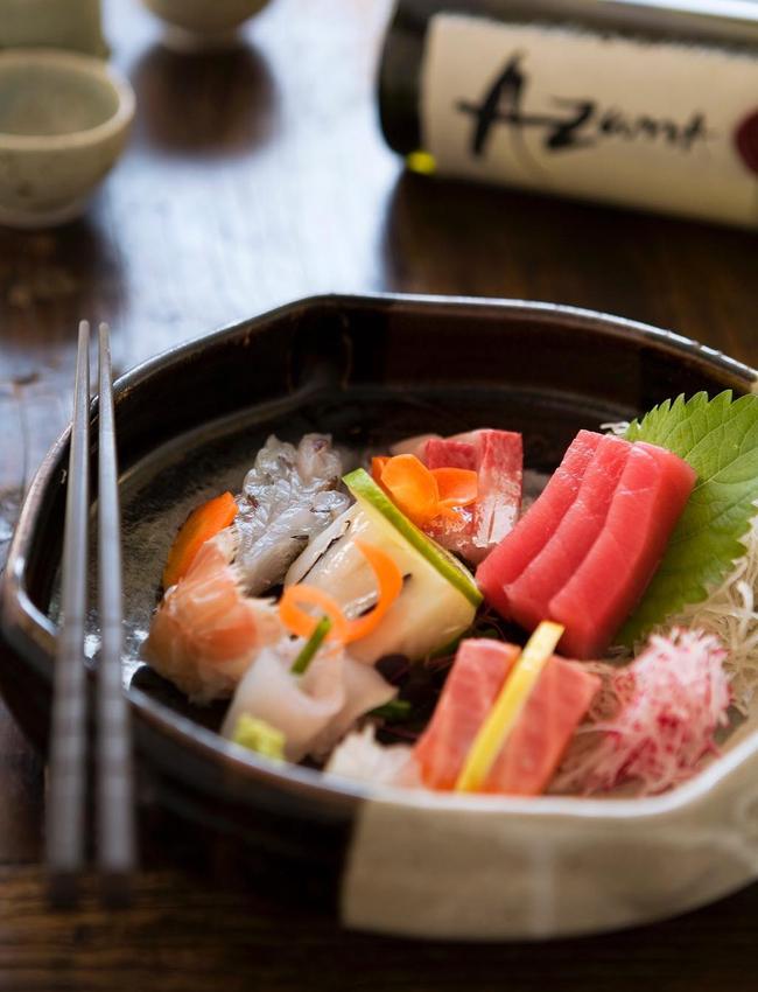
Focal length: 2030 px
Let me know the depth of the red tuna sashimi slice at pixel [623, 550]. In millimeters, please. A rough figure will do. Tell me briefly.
I'd estimate 598 mm.
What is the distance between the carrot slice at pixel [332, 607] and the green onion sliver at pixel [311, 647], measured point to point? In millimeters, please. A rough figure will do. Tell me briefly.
It's about 19 mm.
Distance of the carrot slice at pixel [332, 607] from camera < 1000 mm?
yes
